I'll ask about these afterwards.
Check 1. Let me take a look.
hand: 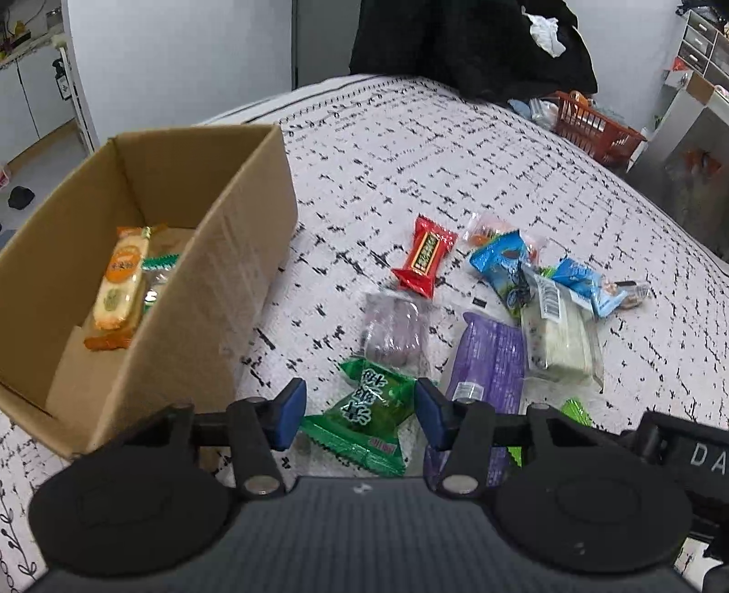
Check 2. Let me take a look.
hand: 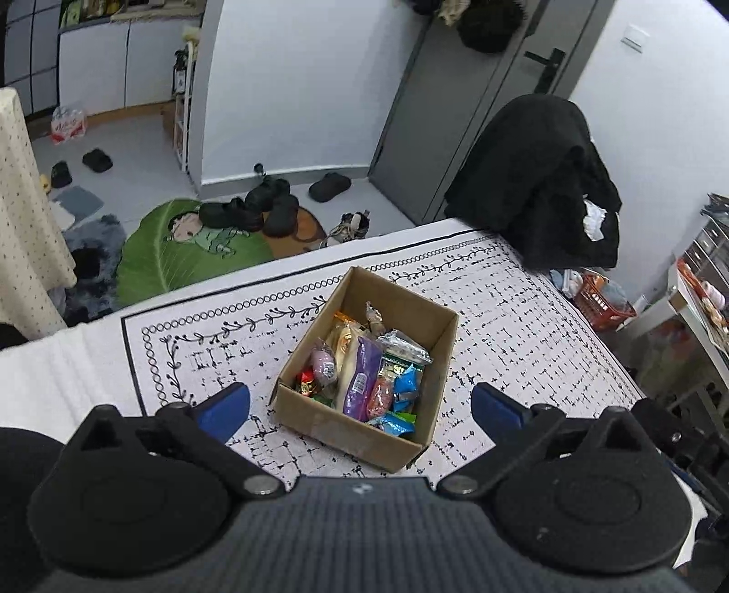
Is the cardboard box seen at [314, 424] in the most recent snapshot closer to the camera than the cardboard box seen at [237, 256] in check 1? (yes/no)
No.
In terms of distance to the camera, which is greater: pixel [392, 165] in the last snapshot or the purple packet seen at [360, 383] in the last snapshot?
Pixel [392, 165] in the last snapshot.
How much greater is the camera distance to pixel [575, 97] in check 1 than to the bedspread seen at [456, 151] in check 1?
Roughly 2.6 inches.
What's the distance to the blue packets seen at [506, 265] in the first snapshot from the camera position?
Roughly 8.4 inches.
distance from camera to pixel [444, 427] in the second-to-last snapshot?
Roughly 3.7 inches.
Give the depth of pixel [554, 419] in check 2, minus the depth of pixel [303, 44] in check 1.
-41.2 inches.
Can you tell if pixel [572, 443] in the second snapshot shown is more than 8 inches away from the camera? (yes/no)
No.
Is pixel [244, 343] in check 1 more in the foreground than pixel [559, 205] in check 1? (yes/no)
Yes.
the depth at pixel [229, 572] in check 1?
Roughly 1.4 inches.
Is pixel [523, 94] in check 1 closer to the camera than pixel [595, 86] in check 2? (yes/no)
Yes.
